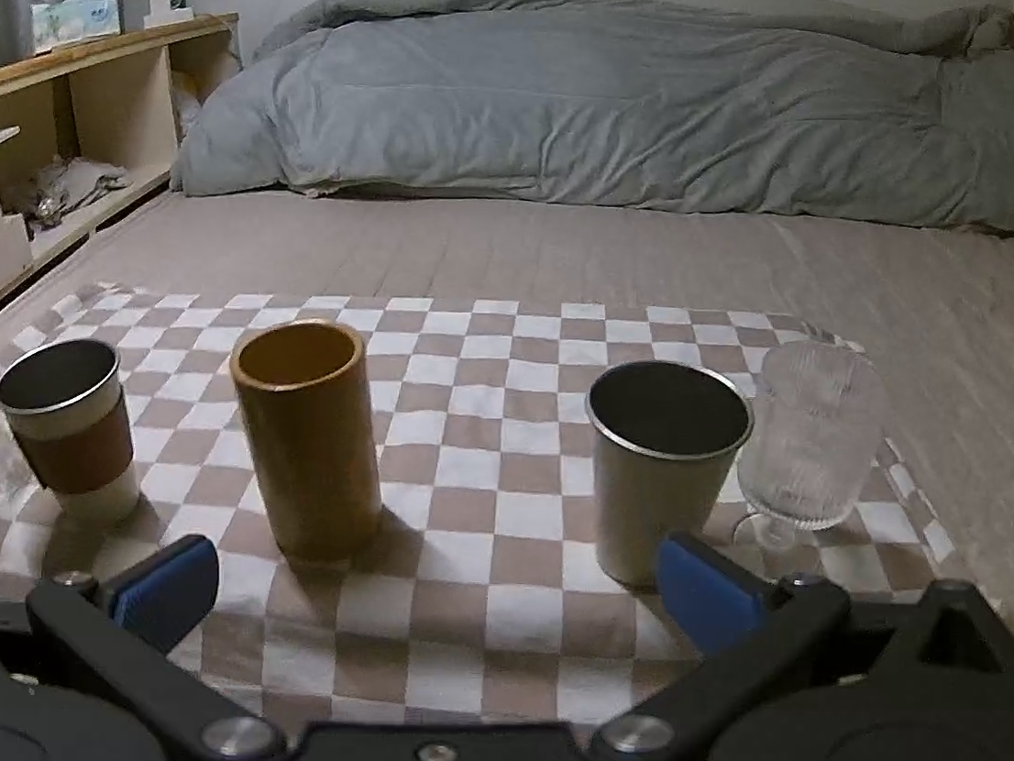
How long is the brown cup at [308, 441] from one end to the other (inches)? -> 5.4 inches
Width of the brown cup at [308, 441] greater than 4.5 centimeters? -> Yes
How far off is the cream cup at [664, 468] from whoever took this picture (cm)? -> 29.5 centimeters
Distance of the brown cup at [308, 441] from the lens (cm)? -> 33.7 centimeters
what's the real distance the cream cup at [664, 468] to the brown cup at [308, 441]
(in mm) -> 172 millimeters
